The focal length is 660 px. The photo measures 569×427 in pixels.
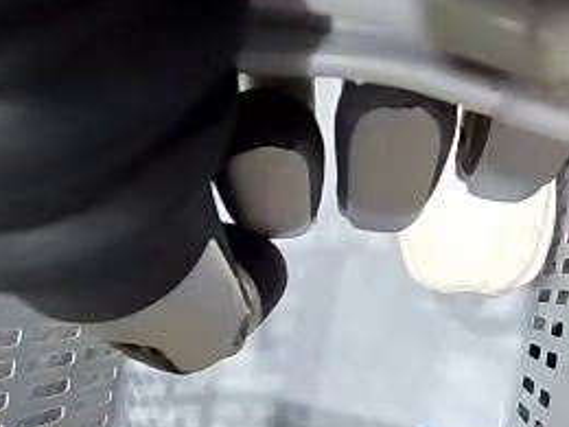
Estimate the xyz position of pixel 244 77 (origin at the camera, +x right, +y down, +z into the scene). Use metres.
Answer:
(-0.006, -0.020, 0.098)

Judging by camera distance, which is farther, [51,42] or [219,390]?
[219,390]

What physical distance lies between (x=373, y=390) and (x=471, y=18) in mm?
340

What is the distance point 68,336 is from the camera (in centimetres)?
33.3

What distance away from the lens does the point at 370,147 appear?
9.6cm

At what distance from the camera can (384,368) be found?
1.236 feet

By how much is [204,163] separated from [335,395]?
0.333 m

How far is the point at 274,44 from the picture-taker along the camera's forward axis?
0.066 m

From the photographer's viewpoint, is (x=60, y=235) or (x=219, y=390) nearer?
(x=60, y=235)

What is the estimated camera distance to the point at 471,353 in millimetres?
366

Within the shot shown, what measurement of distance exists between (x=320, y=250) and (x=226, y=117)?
0.317 meters

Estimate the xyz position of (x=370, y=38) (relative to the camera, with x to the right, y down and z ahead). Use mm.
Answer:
(8, -17, 64)

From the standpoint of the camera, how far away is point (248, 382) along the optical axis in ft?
1.276

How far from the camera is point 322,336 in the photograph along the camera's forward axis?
0.384 meters

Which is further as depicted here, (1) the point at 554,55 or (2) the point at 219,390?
(2) the point at 219,390

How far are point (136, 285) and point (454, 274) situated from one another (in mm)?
289

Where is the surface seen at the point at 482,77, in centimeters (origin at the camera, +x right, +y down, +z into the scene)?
(1.9, -1.3, 6.4)

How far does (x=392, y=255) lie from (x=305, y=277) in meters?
0.052

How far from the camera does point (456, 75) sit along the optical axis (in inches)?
2.54

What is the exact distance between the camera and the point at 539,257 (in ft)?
1.092

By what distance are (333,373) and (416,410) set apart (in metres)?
0.052
